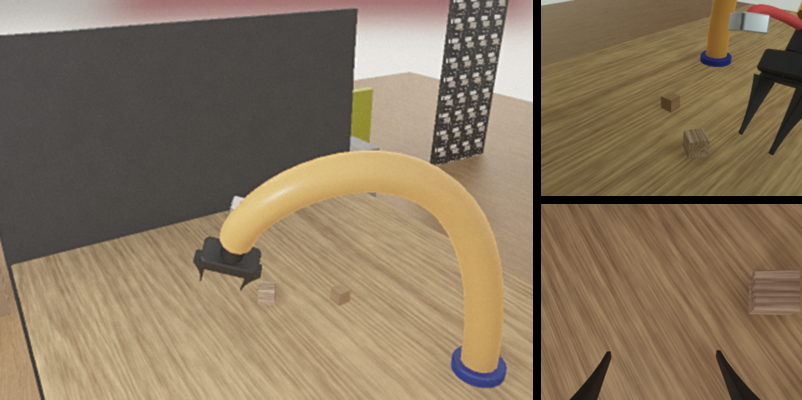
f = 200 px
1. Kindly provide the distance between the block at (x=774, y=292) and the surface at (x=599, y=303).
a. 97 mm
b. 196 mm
b
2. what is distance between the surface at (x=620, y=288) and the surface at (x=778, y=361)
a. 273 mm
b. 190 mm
b
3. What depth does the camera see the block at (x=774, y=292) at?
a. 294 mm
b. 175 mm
b
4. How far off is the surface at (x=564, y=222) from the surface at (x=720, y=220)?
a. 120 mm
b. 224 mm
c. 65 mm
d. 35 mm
b
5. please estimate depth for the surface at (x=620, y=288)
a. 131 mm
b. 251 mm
b
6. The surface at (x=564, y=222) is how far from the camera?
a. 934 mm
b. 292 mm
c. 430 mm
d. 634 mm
b
